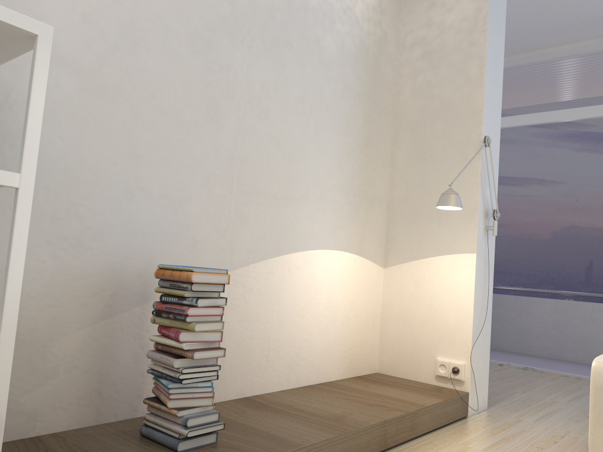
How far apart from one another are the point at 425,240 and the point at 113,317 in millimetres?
2316

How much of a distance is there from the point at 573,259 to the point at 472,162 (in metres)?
7.52

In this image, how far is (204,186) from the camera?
8.65 feet

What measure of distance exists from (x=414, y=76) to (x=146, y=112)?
2352mm

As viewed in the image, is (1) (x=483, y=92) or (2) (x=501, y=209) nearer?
(1) (x=483, y=92)

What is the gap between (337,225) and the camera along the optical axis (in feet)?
11.5

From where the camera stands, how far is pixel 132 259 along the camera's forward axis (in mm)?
2326

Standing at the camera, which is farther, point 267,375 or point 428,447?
point 267,375

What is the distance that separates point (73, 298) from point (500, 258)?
9108 millimetres

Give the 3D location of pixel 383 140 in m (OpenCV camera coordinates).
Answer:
(0.62, -0.65, 3.96)

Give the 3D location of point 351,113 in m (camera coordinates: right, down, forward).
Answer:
(0.35, -0.78, 3.63)

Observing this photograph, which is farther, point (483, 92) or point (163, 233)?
point (483, 92)

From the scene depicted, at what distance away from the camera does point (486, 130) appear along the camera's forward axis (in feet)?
12.0

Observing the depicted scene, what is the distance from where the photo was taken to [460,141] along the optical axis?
3707mm

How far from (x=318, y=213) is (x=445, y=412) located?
1.45m

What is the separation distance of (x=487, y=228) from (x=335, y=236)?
43.2 inches

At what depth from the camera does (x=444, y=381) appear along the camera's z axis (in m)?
3.58

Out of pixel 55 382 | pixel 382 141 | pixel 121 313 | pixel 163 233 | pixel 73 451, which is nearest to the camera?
pixel 73 451

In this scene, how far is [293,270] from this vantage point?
3.17 metres

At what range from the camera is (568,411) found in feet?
12.7

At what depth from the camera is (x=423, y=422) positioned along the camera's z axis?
2953mm

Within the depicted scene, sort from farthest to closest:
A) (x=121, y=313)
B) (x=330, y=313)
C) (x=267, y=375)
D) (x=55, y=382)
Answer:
1. (x=330, y=313)
2. (x=267, y=375)
3. (x=121, y=313)
4. (x=55, y=382)

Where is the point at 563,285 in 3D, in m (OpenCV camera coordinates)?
(4.96, 1.13, 9.88)
